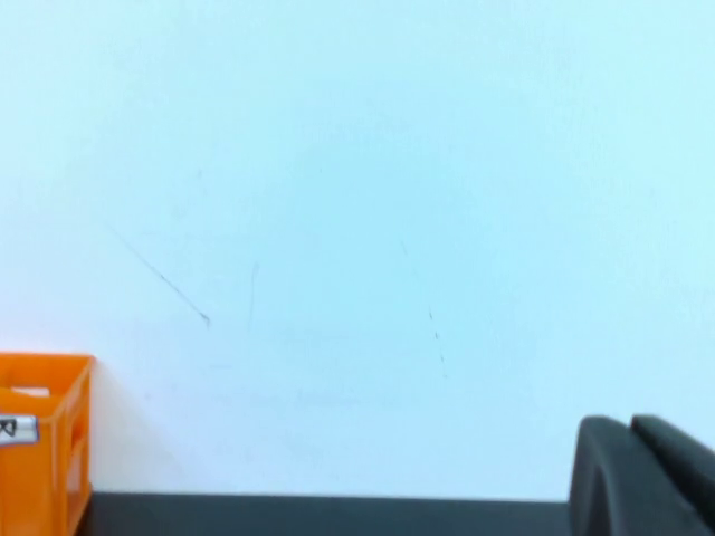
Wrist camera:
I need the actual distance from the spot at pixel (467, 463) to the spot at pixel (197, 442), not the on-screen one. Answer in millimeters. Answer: Around 241 millimeters
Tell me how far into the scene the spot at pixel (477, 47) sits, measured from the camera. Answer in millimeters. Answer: Around 526 millimeters
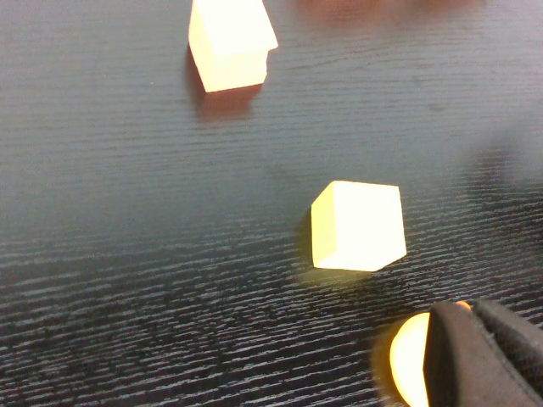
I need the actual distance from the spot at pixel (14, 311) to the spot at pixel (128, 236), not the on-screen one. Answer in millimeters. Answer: Around 61 millimeters
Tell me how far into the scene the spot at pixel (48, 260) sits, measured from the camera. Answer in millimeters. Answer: Around 248 millimeters
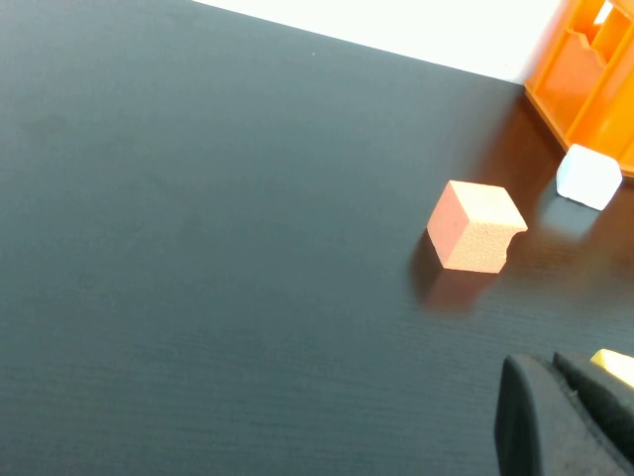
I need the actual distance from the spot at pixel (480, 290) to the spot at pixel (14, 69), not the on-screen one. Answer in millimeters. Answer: Around 332 millimeters
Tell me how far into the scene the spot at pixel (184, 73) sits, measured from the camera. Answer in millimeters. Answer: Around 455 millimeters
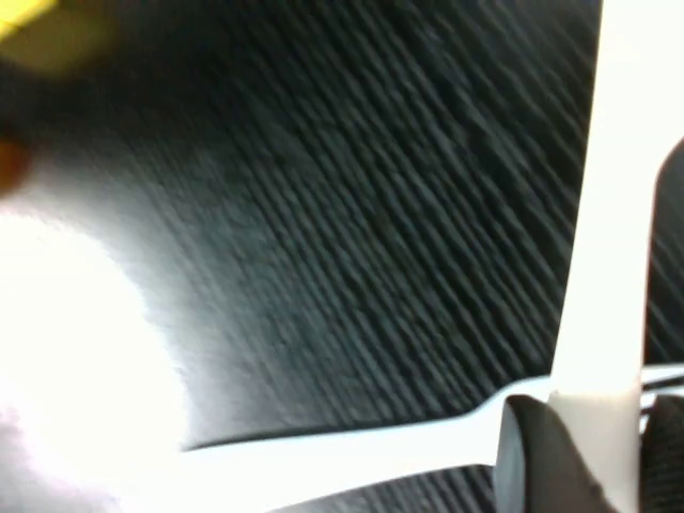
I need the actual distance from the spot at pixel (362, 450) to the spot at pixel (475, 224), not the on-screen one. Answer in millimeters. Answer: Around 73 millimeters
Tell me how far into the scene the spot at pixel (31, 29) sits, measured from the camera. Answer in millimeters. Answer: Around 220 millimeters
